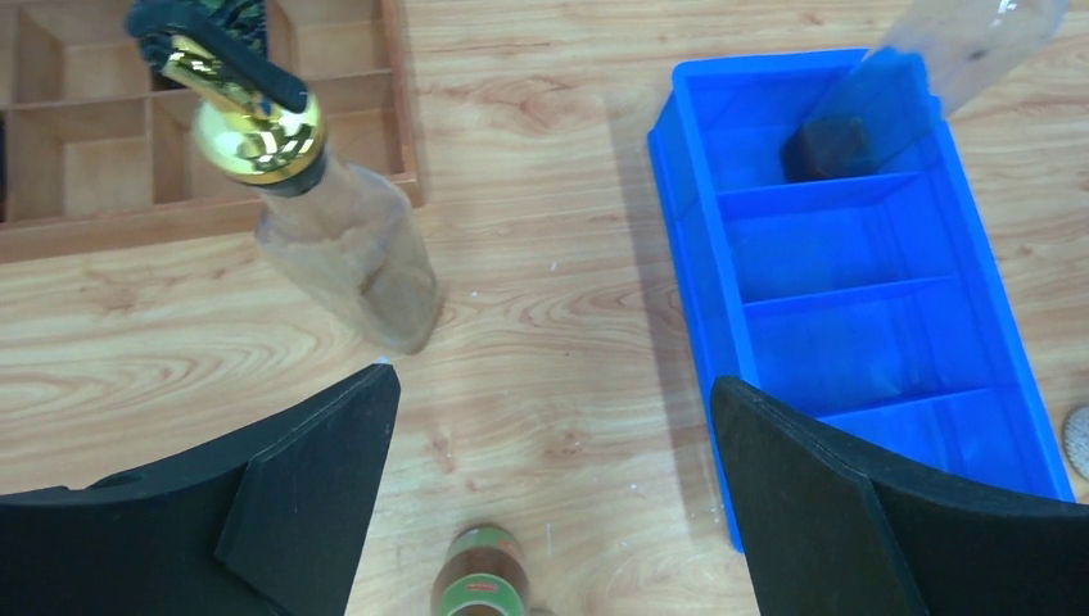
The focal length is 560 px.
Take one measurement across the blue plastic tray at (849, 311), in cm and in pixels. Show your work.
Real span ≈ 21.1 cm
Edge pixels: (691, 344), (988, 245)
Apparent span = √((988 - 691)² + (344 - 245)²) = 313 px
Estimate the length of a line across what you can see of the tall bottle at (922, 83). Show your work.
Real span ≈ 6.4 cm
Edge pixels: (886, 35), (947, 116)
Apparent span = √((947 - 886)² + (116 - 35)²) = 101 px
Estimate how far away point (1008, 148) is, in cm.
50.0
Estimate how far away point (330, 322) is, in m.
0.404
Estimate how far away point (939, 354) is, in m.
0.415
